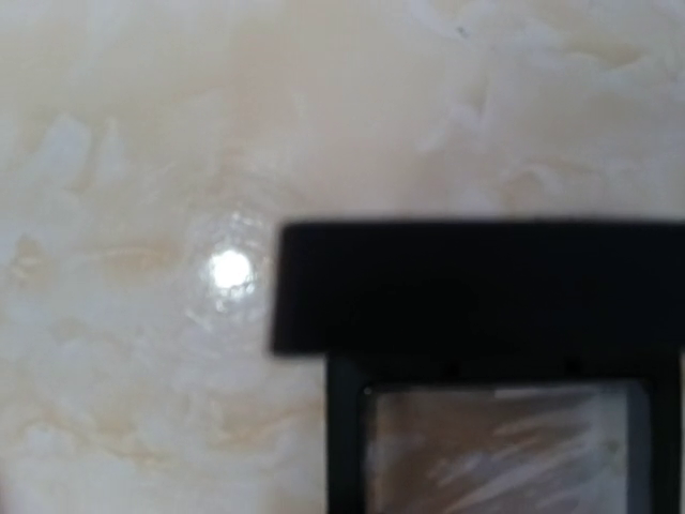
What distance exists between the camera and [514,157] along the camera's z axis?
0.373ft

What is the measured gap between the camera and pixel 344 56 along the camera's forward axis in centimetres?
11.8

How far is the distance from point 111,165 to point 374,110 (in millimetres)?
59

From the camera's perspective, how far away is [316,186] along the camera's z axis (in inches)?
4.46

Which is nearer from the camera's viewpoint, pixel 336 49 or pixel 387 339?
pixel 387 339

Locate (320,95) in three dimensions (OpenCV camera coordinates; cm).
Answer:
(-0.4, -3.5, 11.7)

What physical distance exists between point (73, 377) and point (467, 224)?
0.292 ft

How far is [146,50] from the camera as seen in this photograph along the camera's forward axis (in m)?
0.119

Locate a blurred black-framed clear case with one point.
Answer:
(482, 353)

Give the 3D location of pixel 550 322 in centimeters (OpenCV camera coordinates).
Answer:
(3.8, 1.2, 9.2)

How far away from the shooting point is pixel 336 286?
0.102 m

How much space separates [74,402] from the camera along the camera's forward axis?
107mm

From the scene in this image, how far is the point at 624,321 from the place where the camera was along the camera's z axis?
0.091 metres

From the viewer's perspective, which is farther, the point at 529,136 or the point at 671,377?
the point at 529,136

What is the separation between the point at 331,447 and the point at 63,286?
0.217 feet

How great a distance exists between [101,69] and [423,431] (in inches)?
4.25

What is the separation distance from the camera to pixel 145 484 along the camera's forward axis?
0.104 meters
